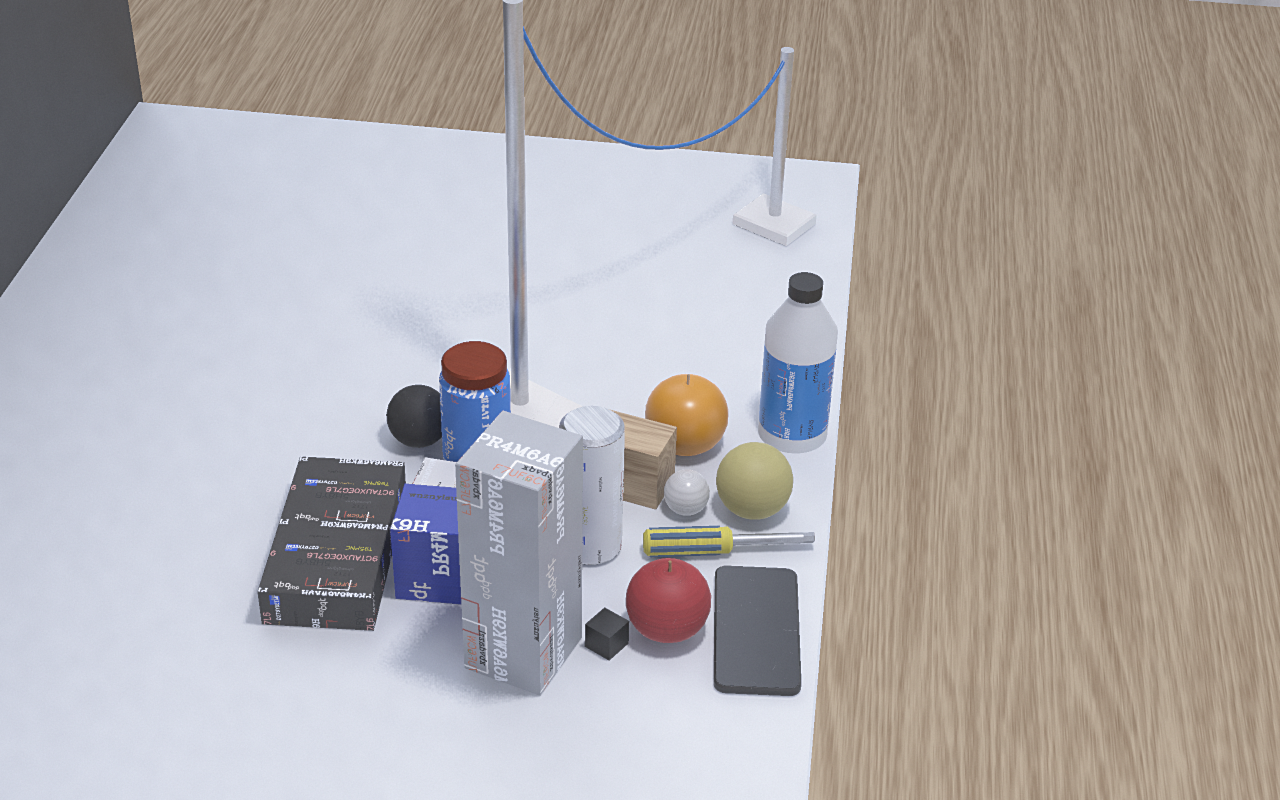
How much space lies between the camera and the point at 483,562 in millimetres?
1433

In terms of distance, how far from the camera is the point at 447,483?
1653 millimetres

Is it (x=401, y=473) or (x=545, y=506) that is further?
(x=401, y=473)

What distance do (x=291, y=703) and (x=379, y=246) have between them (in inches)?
25.55

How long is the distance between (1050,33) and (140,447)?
3.10 m

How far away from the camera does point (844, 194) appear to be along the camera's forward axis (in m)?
2.10

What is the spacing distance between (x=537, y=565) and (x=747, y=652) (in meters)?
0.21

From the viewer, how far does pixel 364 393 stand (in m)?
1.79

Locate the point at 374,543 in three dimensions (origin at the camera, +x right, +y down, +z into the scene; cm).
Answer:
(-21.7, 11.7, 157.2)

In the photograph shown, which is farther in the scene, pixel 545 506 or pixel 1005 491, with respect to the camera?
pixel 1005 491

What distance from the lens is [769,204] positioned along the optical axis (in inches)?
79.88

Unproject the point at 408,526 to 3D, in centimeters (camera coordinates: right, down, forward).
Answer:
(-18.4, 10.1, 153.0)

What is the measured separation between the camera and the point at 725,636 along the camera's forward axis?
5.042ft

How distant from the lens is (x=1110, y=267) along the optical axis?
3.59 metres

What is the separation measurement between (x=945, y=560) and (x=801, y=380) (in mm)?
1311

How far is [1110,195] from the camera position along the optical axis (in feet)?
12.47

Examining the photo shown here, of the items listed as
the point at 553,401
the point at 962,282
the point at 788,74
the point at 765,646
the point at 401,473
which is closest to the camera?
the point at 765,646
